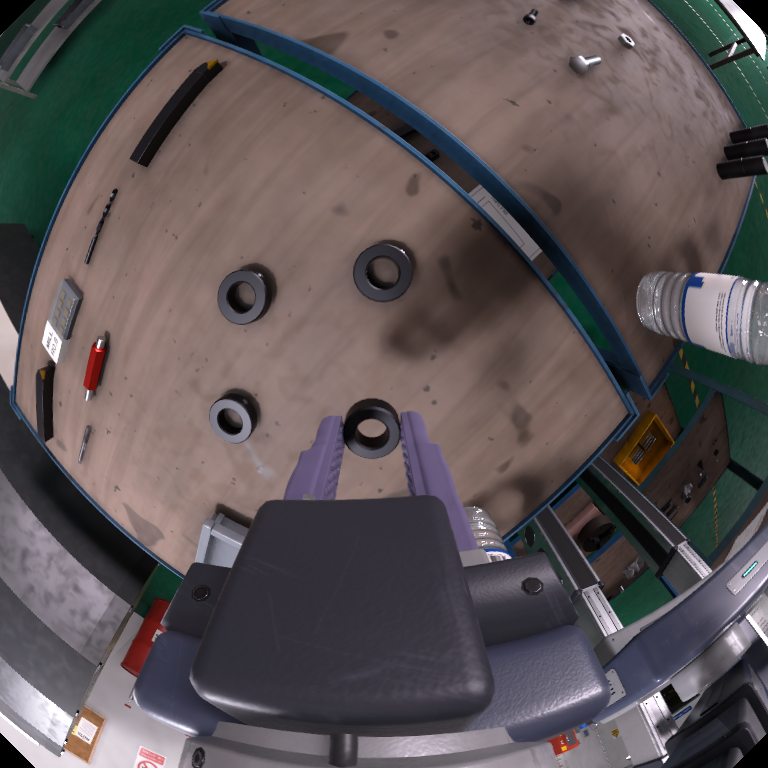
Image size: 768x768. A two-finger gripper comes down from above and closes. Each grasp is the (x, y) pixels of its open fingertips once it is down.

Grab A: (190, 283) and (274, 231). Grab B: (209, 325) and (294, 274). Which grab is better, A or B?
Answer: B

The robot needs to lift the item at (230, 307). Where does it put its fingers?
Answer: [[245, 255], [250, 337]]

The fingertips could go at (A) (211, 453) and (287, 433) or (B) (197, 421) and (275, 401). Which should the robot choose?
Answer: B

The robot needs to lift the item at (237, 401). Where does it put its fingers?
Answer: [[210, 389], [260, 442]]

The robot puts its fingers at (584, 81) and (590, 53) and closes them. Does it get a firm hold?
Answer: Yes

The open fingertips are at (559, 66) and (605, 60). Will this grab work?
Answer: Yes

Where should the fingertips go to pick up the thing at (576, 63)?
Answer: [[575, 52], [594, 76]]

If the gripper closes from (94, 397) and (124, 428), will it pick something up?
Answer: No

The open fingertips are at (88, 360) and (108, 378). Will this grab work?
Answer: Yes

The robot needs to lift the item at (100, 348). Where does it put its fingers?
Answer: [[83, 363], [114, 379]]

